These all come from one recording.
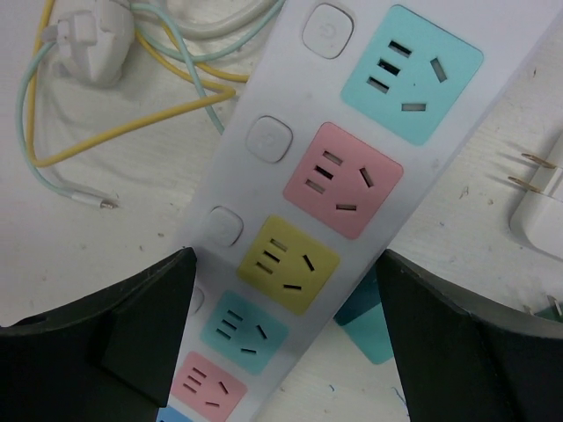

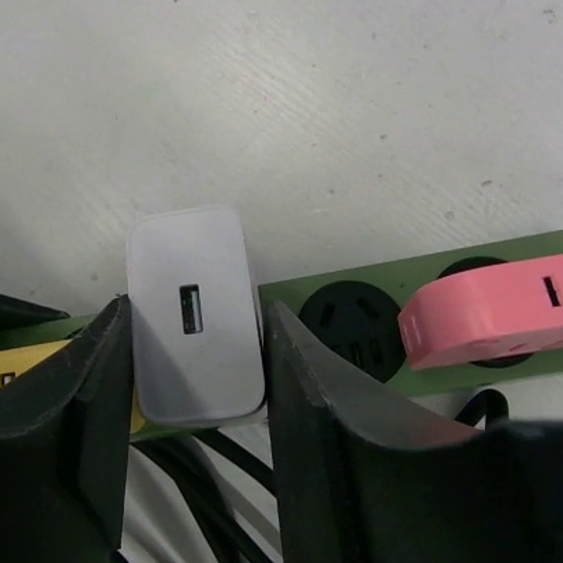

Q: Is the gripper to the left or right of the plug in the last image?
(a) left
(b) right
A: (a)
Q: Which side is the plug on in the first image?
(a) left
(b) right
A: (b)
